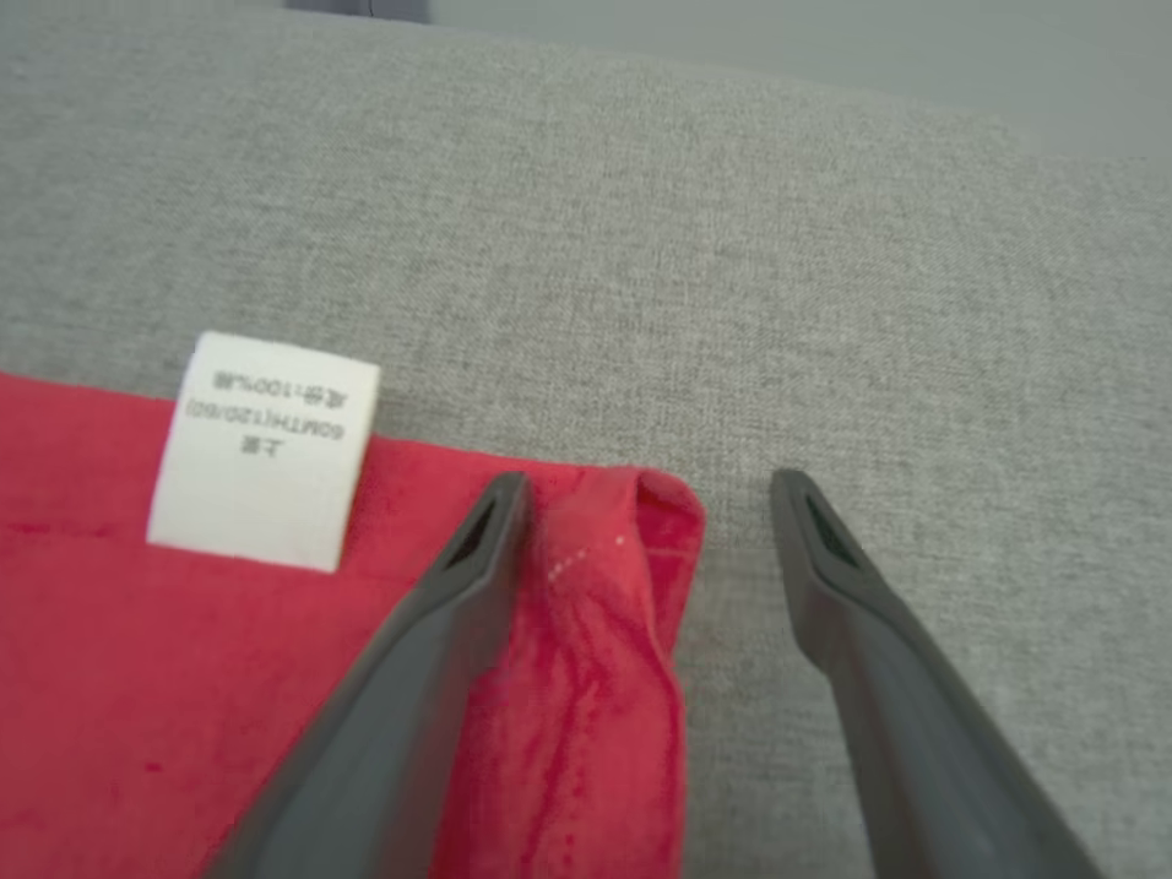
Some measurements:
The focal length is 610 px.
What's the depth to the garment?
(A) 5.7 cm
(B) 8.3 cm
B

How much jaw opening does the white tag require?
2.6 cm

